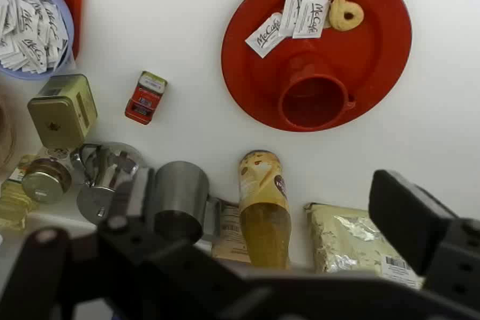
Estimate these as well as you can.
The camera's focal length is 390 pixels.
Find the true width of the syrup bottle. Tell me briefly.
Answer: Best guess: 2.9 inches.
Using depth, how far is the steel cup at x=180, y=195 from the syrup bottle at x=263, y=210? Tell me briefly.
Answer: Estimated: 6.1 inches.
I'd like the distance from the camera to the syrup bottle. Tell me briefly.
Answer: It's roughly 22.4 inches from the lens.
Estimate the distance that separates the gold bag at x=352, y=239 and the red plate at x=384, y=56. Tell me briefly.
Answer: I get 13.1 inches.
